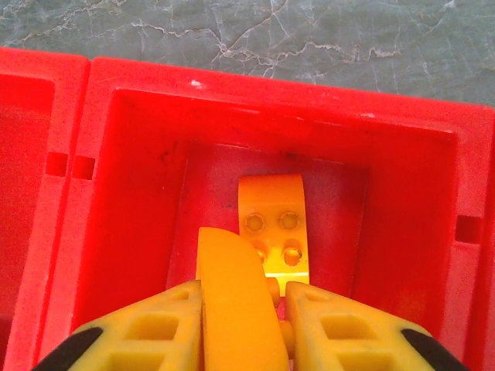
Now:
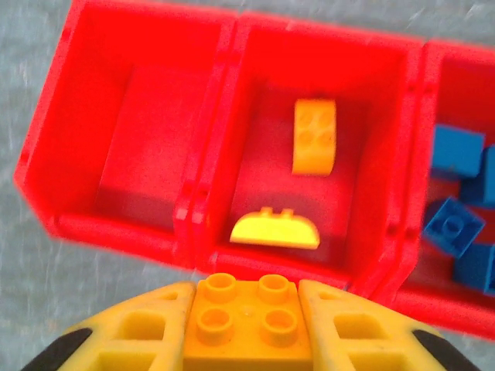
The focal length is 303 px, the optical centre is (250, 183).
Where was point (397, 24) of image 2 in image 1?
[419, 20]
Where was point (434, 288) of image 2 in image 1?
out of view
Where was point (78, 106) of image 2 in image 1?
out of view
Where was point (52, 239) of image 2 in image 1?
out of view
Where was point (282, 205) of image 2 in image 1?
hidden
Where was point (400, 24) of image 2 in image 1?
[425, 20]
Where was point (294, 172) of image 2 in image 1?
hidden
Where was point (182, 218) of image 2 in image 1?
out of view
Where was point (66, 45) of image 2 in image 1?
out of view
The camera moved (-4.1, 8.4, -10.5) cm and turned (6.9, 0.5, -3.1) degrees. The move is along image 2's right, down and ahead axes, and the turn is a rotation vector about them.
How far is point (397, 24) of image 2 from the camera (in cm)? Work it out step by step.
Same point in image 1: (419, 20)
Lens distortion: small
Corrected for the turn = (419, 20) rotated by (-6.9, -0.5, 3.1) degrees = (414, 74)
Disparity in y = 74 − 24 = 50 px
Pixels from centre = 74 − 183 = -109 px
Depth = (focal length × move down − pixels from centre × move ahead) ÷ disparity = (303 × 8.4 − (-109) × (-10.5)) ÷ 50 = (2545.2 − 1144.5) ÷ 50 = 1400.7 ÷ 50 = 28.0 cm
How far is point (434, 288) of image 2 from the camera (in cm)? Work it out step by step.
Same point in image 1: out of view, so can't triangulate
Depth ≈ 22.6 cm
